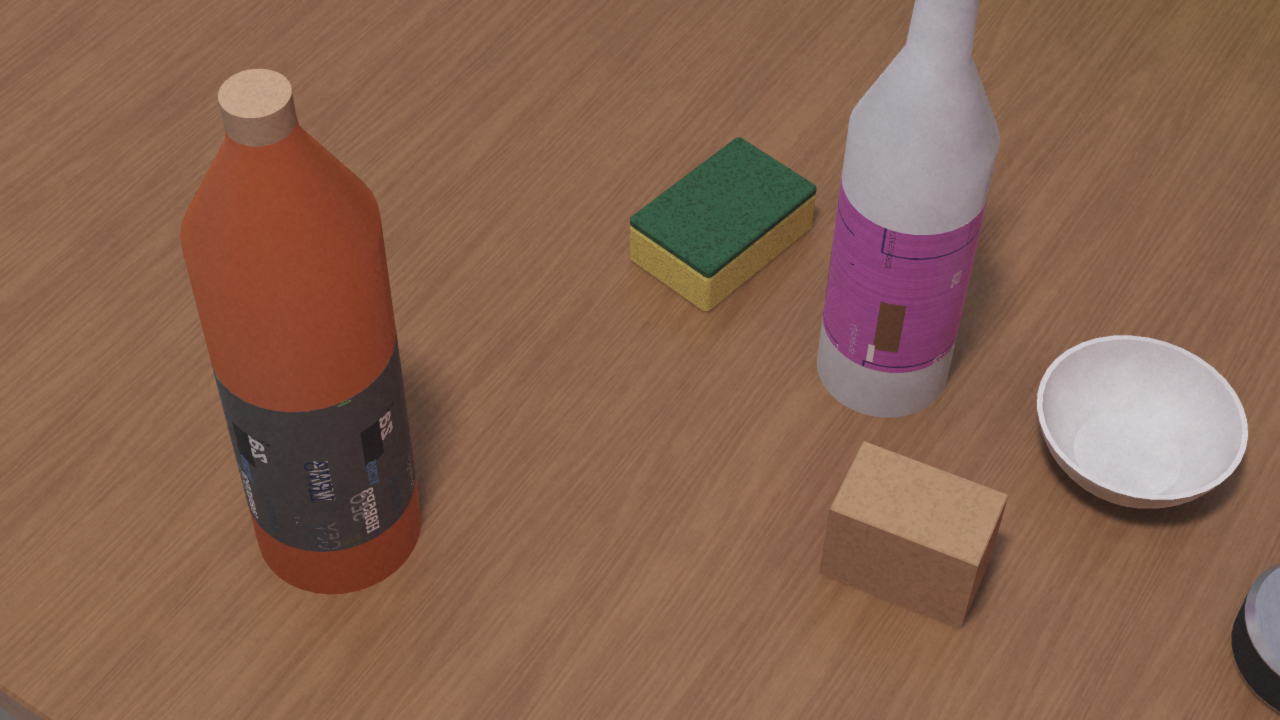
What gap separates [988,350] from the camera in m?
1.084

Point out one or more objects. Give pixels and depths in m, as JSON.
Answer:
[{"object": "bowl", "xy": [1141, 421], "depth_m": 1.046}, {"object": "sponge", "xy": [722, 223], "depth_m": 1.096}]

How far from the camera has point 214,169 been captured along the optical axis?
2.577 ft

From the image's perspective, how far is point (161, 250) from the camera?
1.126 m

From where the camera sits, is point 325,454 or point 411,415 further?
point 411,415

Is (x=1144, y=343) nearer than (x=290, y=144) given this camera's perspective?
No

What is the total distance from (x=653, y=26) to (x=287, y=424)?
0.512 m

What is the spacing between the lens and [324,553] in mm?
941

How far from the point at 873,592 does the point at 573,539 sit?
0.532ft

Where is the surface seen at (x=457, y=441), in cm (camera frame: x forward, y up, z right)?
(103.6, -4.6, -10.2)

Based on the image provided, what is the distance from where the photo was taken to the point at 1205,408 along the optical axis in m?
1.029

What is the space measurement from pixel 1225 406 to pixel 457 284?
447mm

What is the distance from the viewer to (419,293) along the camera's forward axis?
43.56 inches

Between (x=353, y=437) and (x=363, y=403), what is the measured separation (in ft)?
0.070

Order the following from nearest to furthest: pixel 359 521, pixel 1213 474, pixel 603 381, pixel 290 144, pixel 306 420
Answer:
pixel 290 144
pixel 306 420
pixel 359 521
pixel 1213 474
pixel 603 381

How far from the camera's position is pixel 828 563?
38.25 inches

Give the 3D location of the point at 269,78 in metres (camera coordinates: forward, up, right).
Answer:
(0.765, 0.116, -0.153)

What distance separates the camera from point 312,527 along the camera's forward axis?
923mm
